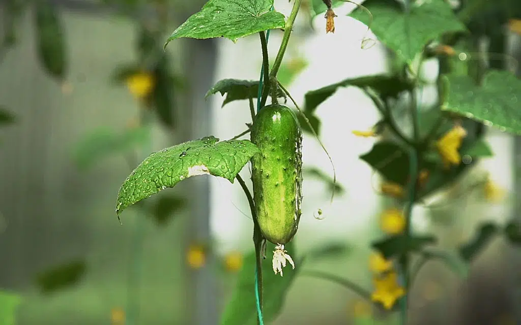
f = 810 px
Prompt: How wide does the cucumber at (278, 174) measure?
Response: About 3.4 centimeters, judging by the image.

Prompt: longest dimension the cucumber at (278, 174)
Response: About 11.8 centimeters.

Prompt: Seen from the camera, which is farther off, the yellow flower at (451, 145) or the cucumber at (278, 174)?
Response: The yellow flower is farther.

